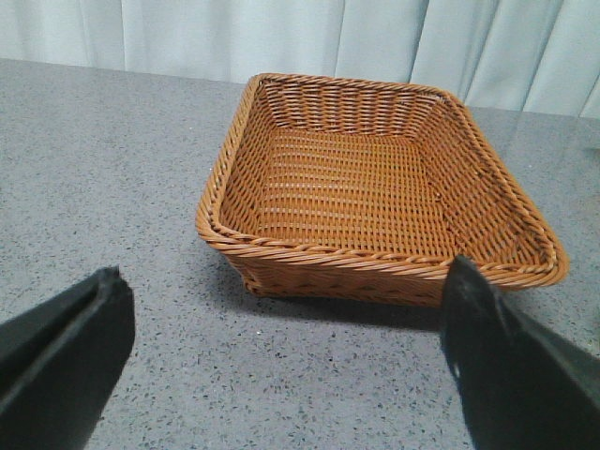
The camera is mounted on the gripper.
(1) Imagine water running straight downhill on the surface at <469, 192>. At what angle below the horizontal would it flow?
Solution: 65 degrees
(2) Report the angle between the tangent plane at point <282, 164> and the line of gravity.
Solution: 88 degrees
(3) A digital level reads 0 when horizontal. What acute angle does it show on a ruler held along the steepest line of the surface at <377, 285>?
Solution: 60 degrees
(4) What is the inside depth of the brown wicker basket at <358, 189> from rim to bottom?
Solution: 2.2 inches
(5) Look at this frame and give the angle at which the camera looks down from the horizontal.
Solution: 35 degrees
